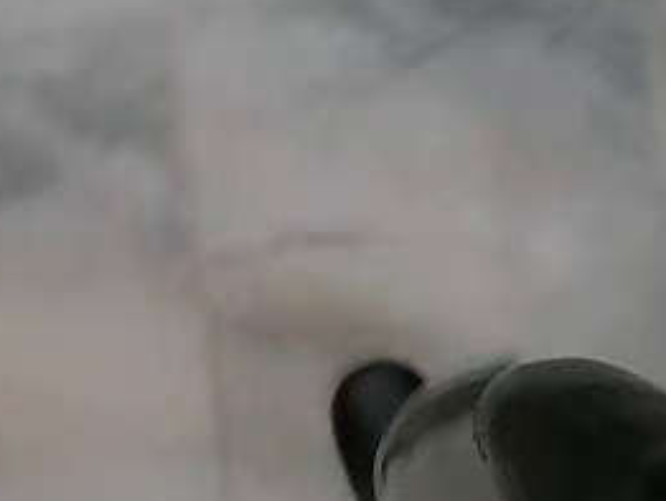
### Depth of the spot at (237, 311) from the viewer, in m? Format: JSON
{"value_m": 0.629}

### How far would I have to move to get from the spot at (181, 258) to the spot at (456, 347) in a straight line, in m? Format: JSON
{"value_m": 0.172}

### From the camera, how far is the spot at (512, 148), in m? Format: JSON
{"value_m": 0.648}

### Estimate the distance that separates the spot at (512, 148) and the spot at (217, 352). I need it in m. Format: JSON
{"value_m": 0.211}

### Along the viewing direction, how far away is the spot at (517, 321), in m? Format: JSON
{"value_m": 0.641}

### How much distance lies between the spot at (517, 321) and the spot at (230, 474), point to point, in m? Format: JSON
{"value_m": 0.193}

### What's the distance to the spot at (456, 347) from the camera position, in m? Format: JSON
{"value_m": 0.636}

